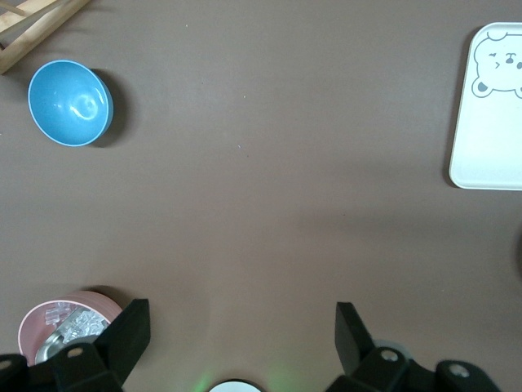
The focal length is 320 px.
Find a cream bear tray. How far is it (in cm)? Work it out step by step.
Location: (489, 122)
Edge pixels: (485, 26), (485, 189)
Size in the image = 189 − 26 = 163 px
Real size ≈ 26.8 cm
Depth = focal length × real size / size in the image = 320 × 26.8 / 163 = 52.6 cm
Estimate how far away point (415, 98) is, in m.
0.537
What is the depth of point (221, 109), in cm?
55.6
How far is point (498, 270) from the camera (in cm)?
60.1
